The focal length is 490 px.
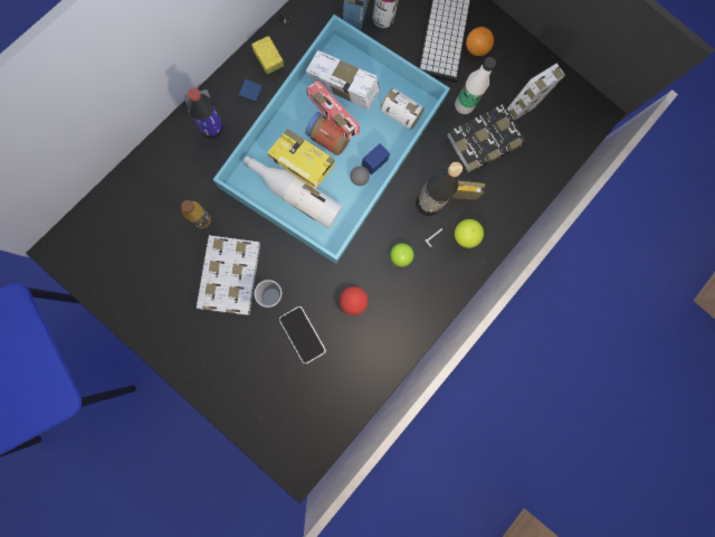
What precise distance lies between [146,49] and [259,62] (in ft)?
1.237

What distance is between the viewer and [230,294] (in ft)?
4.353

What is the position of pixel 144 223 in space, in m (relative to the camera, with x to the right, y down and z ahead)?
(-0.596, -0.127, 1.366)

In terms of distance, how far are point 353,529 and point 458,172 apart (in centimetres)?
143.8

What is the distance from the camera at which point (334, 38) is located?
4.868 ft

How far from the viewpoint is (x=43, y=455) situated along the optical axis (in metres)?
1.818

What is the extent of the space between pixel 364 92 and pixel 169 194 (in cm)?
61.9

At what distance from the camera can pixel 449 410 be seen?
6.395 feet

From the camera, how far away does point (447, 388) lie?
196.0 centimetres

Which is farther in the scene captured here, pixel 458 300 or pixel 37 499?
pixel 37 499

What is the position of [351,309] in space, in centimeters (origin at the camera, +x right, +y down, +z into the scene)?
(-1.6, 10.9, 130.9)

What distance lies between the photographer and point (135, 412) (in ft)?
6.114

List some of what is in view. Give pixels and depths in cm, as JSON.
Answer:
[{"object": "box", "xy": [469, 190], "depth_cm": 136.7}, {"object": "can", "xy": [401, 109], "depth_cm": 139.2}, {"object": "cup", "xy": [267, 293], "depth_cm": 135.9}, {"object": "phone", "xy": [302, 335], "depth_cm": 134.6}]

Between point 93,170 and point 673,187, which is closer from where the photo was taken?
point 93,170

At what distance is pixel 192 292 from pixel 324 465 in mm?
592

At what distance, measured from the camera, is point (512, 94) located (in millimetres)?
1503

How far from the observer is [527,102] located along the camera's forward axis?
1373mm

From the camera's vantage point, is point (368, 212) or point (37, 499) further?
point (37, 499)
